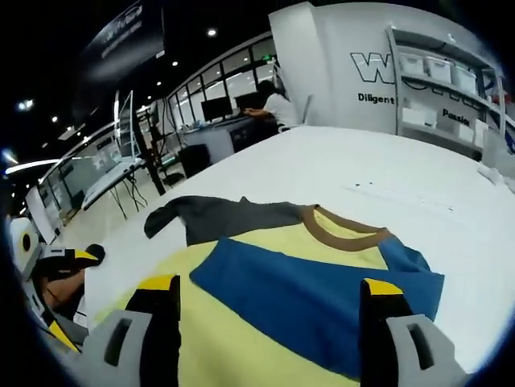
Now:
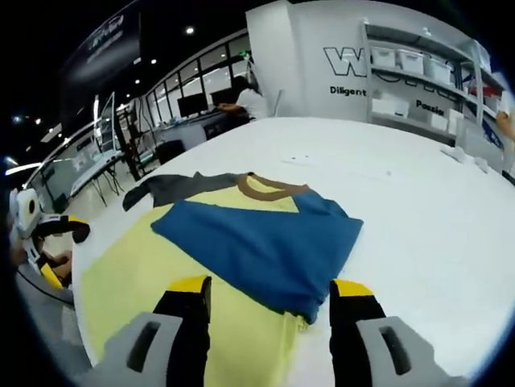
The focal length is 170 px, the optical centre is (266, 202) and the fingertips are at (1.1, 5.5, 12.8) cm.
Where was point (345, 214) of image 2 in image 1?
[428, 268]
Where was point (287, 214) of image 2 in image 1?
[377, 274]
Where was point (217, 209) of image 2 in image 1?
[285, 260]
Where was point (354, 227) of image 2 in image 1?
[438, 285]
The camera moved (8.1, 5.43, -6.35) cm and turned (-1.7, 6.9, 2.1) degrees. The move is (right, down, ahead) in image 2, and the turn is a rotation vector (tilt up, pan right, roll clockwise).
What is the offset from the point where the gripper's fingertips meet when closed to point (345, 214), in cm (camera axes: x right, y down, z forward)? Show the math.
In image 1: (428, 268)
Lens distortion: too large to triangulate
Depth ≈ 21.6 cm
Right of the camera ≈ 10.8 cm
Down from the camera ≈ 1.7 cm
Offset = (right, down, depth) - fingertips = (10.8, 1.7, 21.6) - (1.1, 5.5, 12.8) = (9.7, -3.8, 8.8) cm
Between the fingers? no
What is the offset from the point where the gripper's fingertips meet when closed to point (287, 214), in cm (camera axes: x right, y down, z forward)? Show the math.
In image 1: (377, 274)
Lens distortion: too large to triangulate
Depth ≈ 23.2 cm
Right of the camera = (x - centre x) · depth / focal length = (287 - 266) · 23.2 / 170 = 2.9 cm
Down from the camera = (y - centre y) · depth / focal length = (214 - 202) · 23.2 / 170 = 1.6 cm
Offset = (right, down, depth) - fingertips = (2.9, 1.6, 23.2) - (1.1, 5.5, 12.8) = (1.8, -3.9, 10.4) cm
Between the fingers? no
